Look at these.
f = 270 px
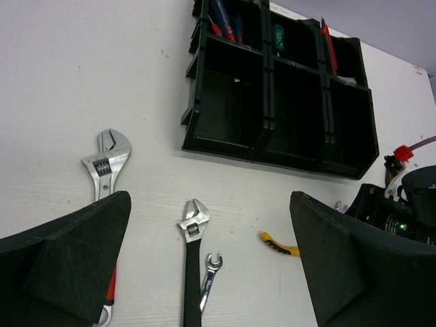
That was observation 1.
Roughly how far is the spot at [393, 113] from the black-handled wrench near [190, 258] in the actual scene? 25.1 in
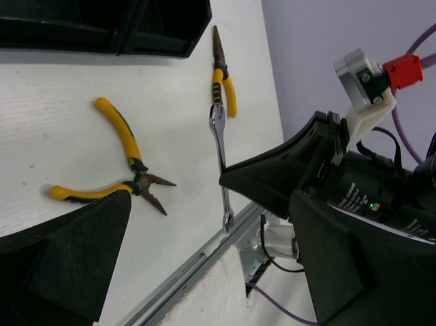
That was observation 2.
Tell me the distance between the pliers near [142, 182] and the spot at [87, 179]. 2.4 in
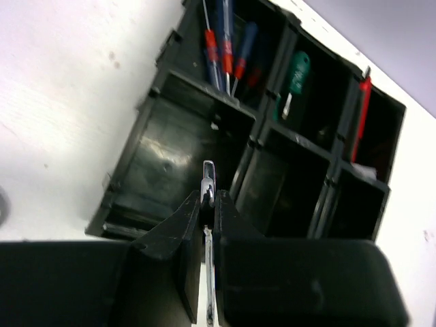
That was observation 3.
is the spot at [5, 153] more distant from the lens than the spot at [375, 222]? no
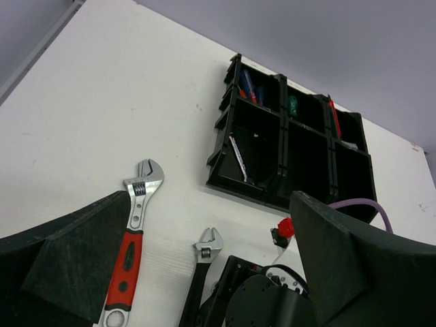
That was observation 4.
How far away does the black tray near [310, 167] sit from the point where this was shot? 23.2 in
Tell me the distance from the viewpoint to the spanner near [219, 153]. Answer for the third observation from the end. 11.1 in
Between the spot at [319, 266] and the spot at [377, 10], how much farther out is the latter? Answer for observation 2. 19.0 in
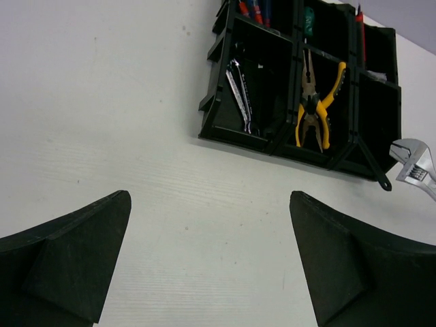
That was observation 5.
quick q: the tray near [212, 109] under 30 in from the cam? yes
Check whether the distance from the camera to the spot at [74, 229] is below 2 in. no
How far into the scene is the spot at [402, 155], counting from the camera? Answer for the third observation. 21.3 in
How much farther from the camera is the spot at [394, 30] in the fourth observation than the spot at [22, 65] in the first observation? 9.5 in
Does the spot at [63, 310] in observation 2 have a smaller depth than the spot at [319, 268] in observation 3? no
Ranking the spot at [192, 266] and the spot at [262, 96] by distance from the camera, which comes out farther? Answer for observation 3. the spot at [262, 96]
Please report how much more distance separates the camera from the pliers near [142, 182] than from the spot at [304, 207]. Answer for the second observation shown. 7.3 in
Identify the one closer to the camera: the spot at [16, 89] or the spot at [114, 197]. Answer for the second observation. the spot at [114, 197]
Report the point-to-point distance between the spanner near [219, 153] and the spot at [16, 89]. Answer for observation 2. 7.4 in
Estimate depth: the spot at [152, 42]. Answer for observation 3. 12.3 in
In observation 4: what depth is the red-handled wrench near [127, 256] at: 14.6 in
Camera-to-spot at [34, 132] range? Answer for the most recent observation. 12.7 in
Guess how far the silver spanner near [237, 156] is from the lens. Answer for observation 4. 21.3 in
